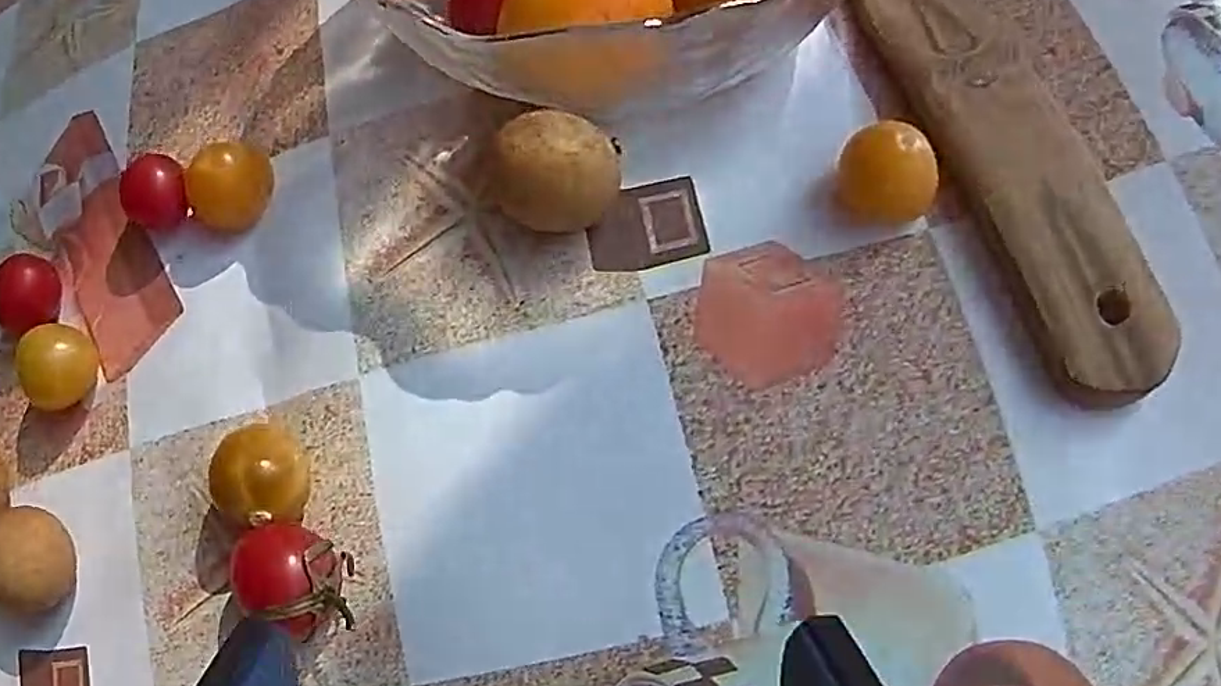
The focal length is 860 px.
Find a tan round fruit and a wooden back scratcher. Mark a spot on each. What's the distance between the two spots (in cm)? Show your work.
Tan round fruit: at (553, 170), depth ≈ 15.9 cm
Wooden back scratcher: at (1093, 302), depth ≈ 14.2 cm
Offset in the image plane ≈ 10.9 cm
Depth offset = 15.9 - 14.2 = 1.7 cm
Distance = sqrt(offset in the image plane^2 + depth offset^2) = sqrt(10.9^2 + 1.7^2) = 11.0 cm
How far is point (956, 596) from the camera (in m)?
0.143
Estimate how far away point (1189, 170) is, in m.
0.144
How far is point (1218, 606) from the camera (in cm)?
12.6
